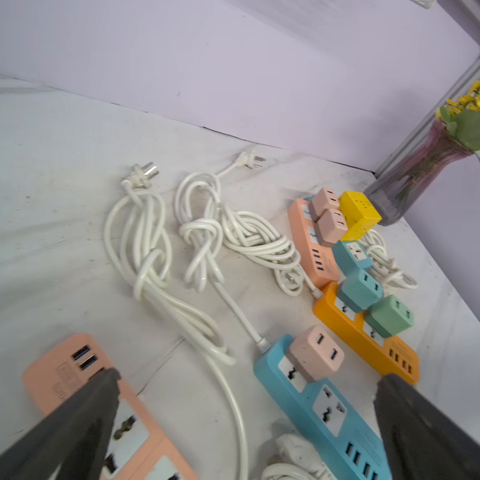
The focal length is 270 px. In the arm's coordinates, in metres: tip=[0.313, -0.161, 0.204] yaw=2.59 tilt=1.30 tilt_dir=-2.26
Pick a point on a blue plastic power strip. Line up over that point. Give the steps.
Blue plastic power strip: at (309, 391)
Going straight down, the gripper lands at: (158, 462)
Gap right in the picture ≈ 0.144 m
Gap up in the picture ≈ 0.064 m
Picture right, in the arm's axes = (cos(yaw), sin(yaw)) = (cos(2.59), sin(2.59)) = (-0.852, 0.524)
Picture up, in the arm's axes = (-sin(yaw), cos(yaw)) = (-0.524, -0.852)
Move = gap right × picture right + gap up × picture up = 0.144 × (-0.852, 0.524) + 0.064 × (-0.524, -0.852) = (-0.156, 0.021) m
Target = tip + move = (0.313, -0.161) + (-0.156, 0.021) = (0.157, -0.140) m
Length of the move = √((-0.156)² + 0.021²) = 0.157 m
Already lined up (within 0.02 m)? 0.157 ≥ 0.02, so no
